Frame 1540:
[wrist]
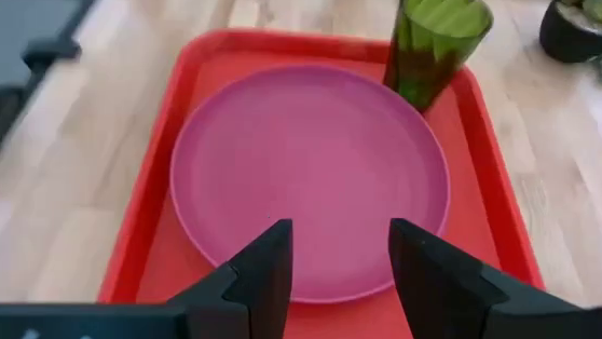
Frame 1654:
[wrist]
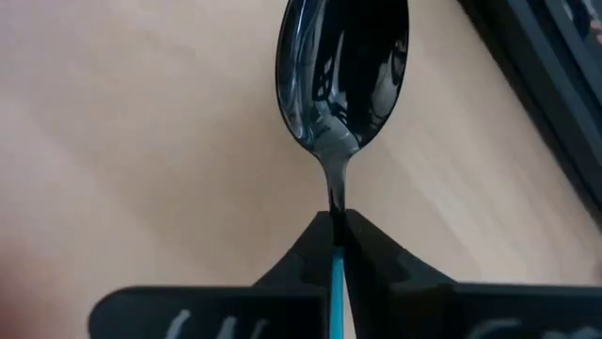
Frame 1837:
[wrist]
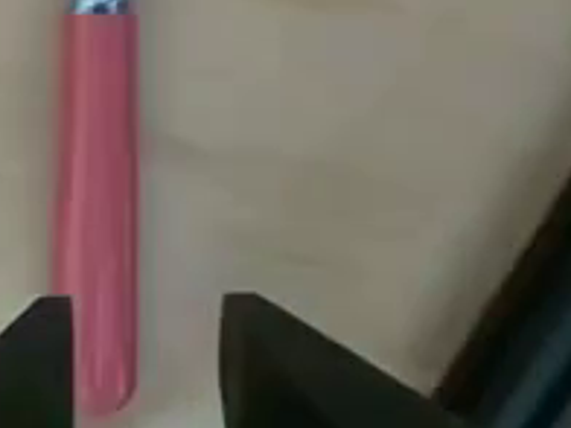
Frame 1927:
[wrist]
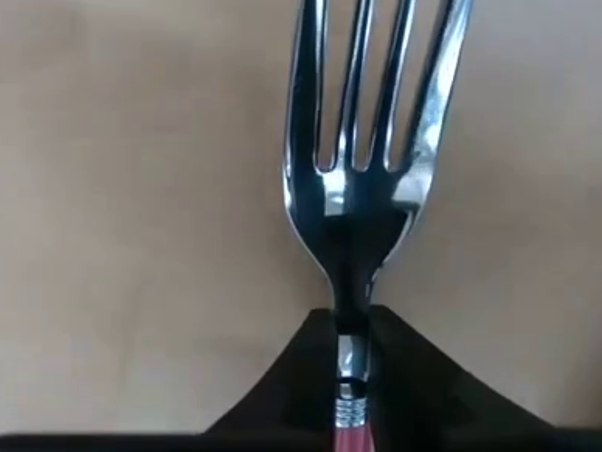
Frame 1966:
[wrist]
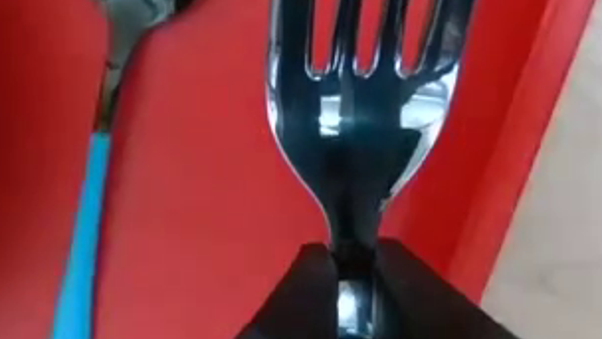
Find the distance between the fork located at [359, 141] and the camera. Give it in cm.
Roughly 10.4 centimetres
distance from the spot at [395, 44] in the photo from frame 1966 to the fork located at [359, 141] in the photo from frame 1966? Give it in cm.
Roughly 1.7 centimetres
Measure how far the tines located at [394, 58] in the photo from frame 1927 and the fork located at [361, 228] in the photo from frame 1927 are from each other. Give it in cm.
Roughly 3.2 centimetres
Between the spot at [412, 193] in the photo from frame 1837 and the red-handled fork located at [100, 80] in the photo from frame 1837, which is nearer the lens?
The red-handled fork located at [100, 80] in the photo from frame 1837
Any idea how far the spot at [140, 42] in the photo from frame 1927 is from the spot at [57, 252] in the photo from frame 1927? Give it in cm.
Roughly 5.2 centimetres
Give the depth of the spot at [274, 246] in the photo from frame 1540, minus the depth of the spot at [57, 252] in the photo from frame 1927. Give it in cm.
-3.0 centimetres
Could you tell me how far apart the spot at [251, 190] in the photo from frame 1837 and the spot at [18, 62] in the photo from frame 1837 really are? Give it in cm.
Roughly 5.7 centimetres
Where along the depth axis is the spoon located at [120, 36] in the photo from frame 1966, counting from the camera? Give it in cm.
Roughly 16.8 centimetres
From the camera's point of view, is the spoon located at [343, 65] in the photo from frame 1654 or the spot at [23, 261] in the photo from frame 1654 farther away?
The spot at [23, 261] in the photo from frame 1654
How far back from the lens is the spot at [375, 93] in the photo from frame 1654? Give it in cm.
Roughly 9.6 centimetres
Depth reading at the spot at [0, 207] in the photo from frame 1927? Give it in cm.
Roughly 10.8 centimetres
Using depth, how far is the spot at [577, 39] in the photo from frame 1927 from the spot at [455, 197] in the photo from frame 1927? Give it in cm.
Roughly 3.6 centimetres
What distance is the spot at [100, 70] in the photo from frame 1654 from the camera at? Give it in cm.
Roughly 11.0 centimetres
